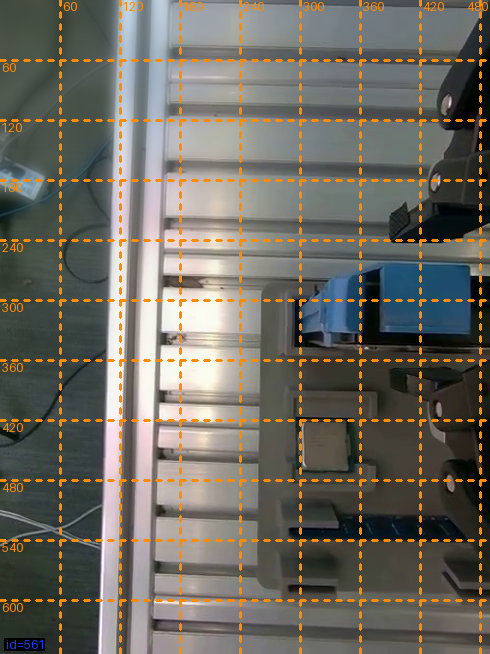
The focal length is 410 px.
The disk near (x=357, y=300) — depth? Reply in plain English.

Looking through the camera, the disk near (x=357, y=300) is about 0.120 metres away.

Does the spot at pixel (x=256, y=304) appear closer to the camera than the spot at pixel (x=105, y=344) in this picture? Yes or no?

yes

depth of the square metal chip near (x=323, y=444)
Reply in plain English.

Relative to the camera, the square metal chip near (x=323, y=444) sits at a depth of 0.260 metres.

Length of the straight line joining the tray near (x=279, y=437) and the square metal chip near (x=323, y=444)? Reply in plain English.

A string stretched from the tray near (x=279, y=437) to the square metal chip near (x=323, y=444) would measure 0.029 metres.

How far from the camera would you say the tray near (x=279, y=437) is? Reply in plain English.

The image puts the tray near (x=279, y=437) at a depth of 0.269 metres.

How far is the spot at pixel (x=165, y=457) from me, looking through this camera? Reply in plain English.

The spot at pixel (x=165, y=457) appears at a camera distance of 0.288 metres.

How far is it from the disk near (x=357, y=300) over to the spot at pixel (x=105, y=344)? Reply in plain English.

The distance of the disk near (x=357, y=300) from the spot at pixel (x=105, y=344) is about 1.105 metres.

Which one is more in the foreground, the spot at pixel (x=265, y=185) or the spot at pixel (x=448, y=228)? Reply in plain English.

Of the spot at pixel (x=265, y=185) and the spot at pixel (x=448, y=228), the lower depth value goes to the spot at pixel (x=448, y=228).

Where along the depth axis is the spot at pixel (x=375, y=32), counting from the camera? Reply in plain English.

Along the camera's viewing axis, the spot at pixel (x=375, y=32) is 0.278 metres out.

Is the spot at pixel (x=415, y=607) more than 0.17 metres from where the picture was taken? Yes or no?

yes

